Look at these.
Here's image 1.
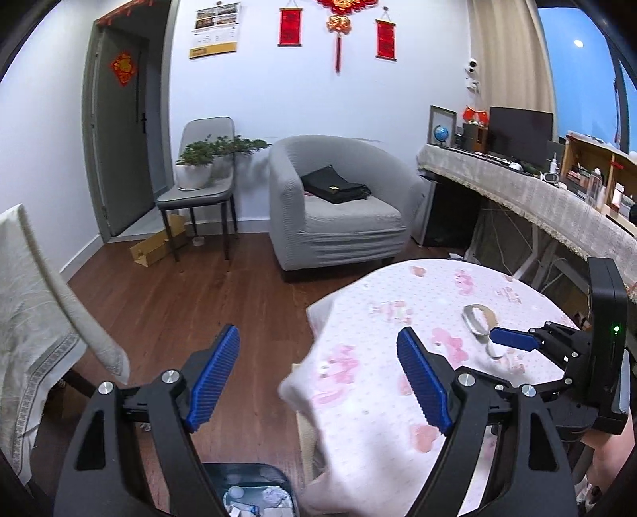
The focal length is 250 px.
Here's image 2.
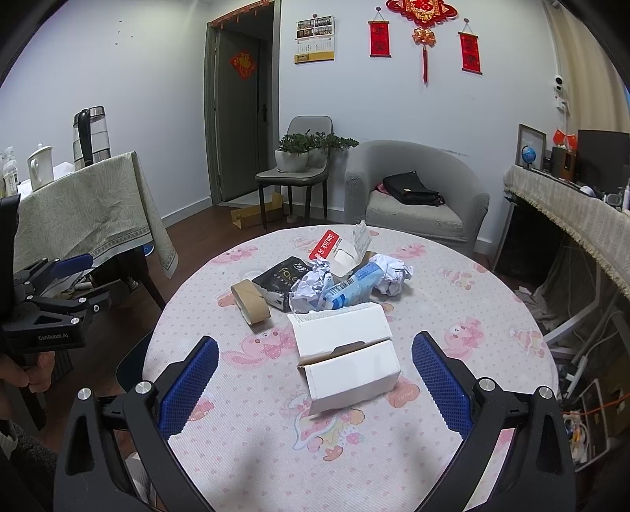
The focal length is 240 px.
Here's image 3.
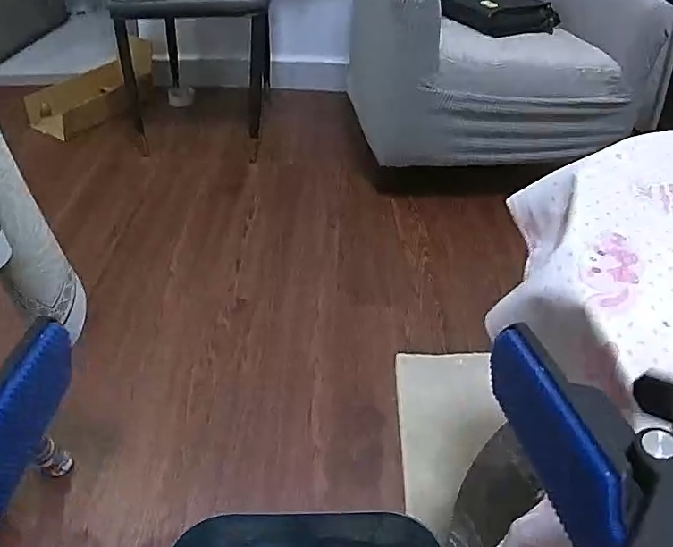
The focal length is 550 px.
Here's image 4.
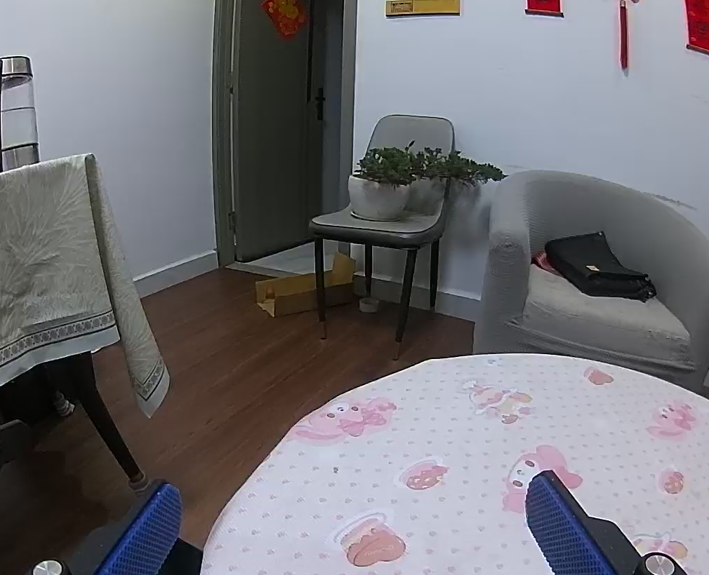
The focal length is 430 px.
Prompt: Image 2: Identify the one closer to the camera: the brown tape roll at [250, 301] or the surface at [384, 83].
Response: brown tape roll at [250, 301]

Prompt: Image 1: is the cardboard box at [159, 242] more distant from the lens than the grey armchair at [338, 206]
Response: Yes.

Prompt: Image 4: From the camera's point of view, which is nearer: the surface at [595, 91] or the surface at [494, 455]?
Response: surface at [494, 455]

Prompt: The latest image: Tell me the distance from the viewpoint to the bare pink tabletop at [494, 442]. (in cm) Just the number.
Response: 27.0

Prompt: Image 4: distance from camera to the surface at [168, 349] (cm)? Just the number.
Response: 147.2

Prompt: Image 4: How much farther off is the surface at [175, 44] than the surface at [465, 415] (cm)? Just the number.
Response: 150.1

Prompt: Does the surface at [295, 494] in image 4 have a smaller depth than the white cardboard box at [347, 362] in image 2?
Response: No.

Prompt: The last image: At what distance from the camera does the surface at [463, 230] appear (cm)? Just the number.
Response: 169.3

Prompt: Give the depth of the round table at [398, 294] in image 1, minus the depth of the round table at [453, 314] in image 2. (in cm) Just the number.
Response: 8.7

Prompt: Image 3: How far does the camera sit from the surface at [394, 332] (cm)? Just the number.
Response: 96.4

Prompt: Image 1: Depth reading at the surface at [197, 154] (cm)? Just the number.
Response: 99.3

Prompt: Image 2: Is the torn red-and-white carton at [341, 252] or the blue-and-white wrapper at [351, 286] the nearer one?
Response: blue-and-white wrapper

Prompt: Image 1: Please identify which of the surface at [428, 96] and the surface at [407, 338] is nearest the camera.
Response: surface at [407, 338]

